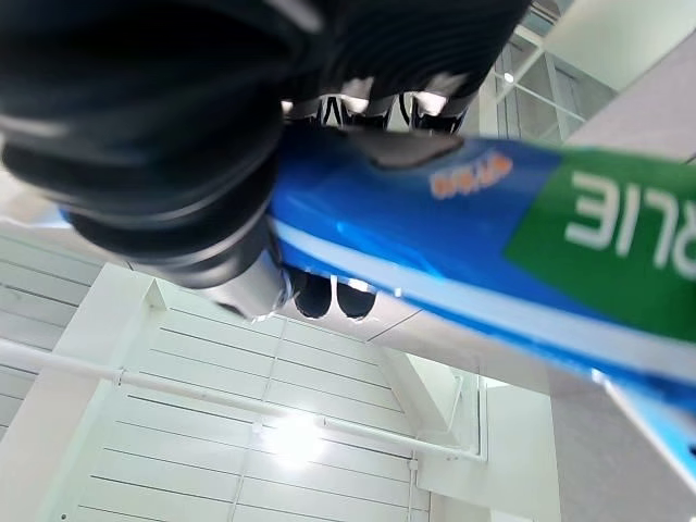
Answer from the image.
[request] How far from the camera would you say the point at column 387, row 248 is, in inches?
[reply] approx. 3.4 inches
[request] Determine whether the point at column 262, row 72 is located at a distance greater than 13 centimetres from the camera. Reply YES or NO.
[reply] NO
